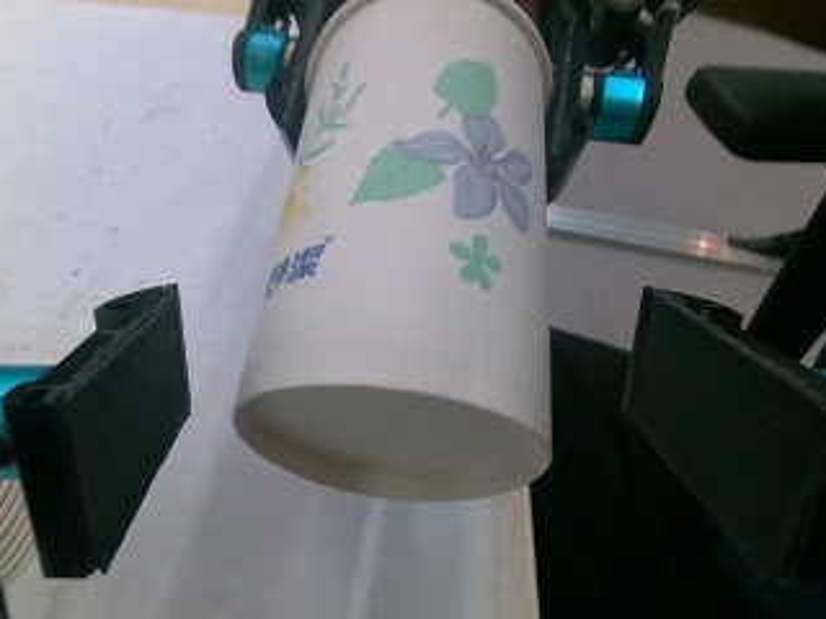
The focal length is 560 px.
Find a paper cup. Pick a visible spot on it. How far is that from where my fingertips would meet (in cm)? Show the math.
Where the fingertips would meet: at (404, 345), depth ≈ 11.4 cm
Paper cup: at (391, 406), depth ≈ 7.8 cm
Ahead = object depth - fingertip depth = 7.8 - 11.4 = -3.6 cm
Right of the fingertips ≈ -0.5 cm
Down from the fingertips ≈ 0.6 cm
Total distance = √(ahead² + right² + down²) = √((-3.6)² + (-0.5)² + 0.6²) = 3.7 cm
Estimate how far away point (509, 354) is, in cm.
8.1
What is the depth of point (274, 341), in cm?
8.5
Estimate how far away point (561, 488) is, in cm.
32.7
